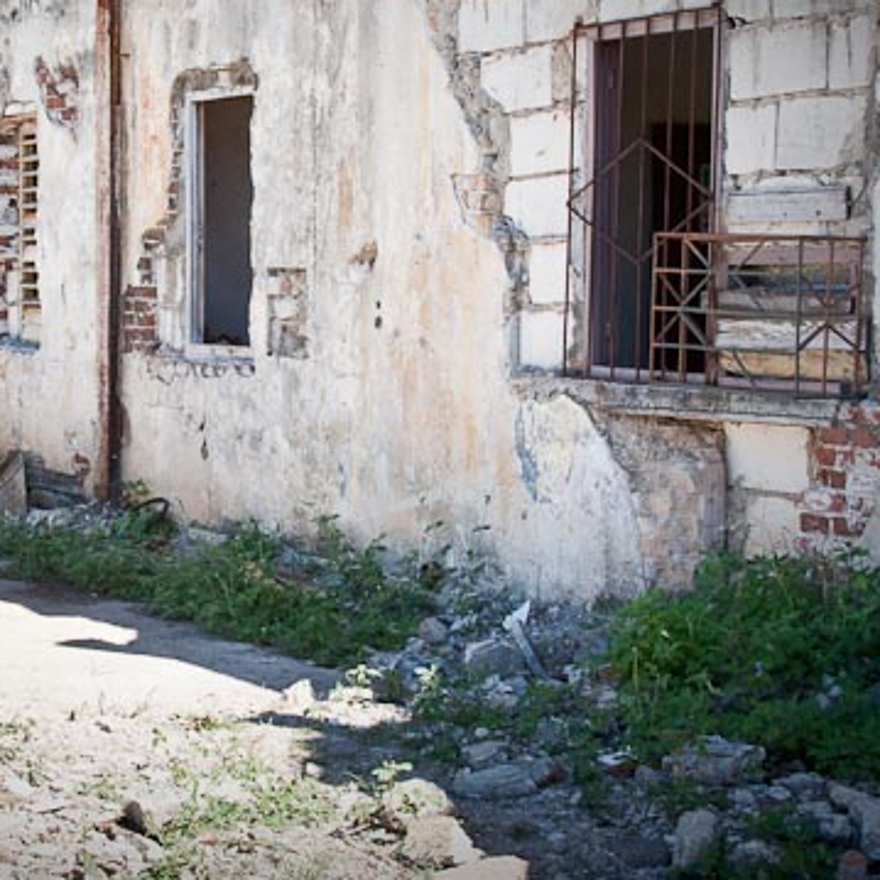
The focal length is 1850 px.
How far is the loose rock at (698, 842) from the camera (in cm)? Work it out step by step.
Endpoints: (692, 809), (692, 866)
Physical size: about 16.6 cm
Apparent size = 866 - 809 = 57 px
Distance = focal length * physical size / apparent size = 1850 * 16.6 / 57 = 538.8 cm
